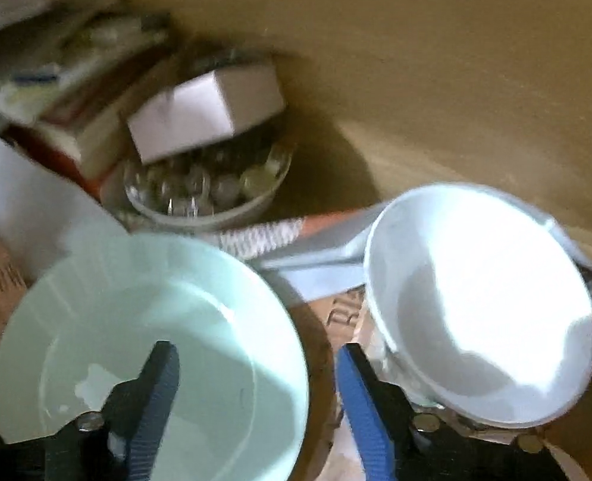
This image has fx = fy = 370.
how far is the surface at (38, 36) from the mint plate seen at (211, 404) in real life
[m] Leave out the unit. 0.237
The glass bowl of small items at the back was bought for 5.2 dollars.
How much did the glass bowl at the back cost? 5.2 dollars
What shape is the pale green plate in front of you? Round
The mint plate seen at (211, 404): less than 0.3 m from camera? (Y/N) Y
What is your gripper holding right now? Nothing
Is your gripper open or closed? Open
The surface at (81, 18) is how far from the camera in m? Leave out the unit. 0.178
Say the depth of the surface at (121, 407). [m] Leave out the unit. 0.073
